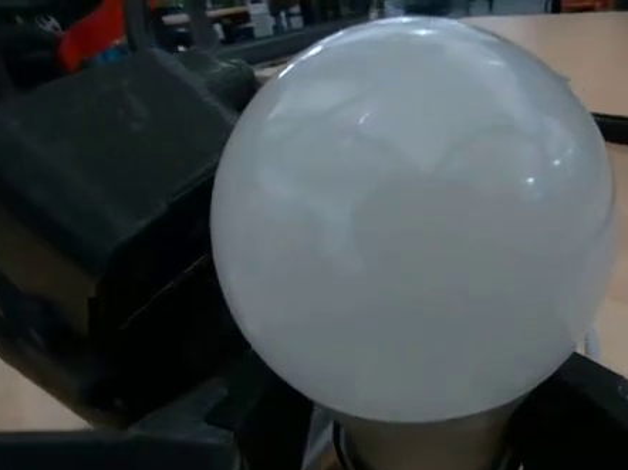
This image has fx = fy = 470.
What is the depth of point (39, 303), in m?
0.109
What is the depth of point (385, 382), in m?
0.063
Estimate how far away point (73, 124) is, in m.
0.096
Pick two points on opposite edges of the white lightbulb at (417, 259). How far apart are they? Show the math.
Real size ≈ 5.9 cm
Edge pixels: (215, 179), (590, 327)
Size in the image = √((590 − 215)² + (327 − 179)²) = 403 px
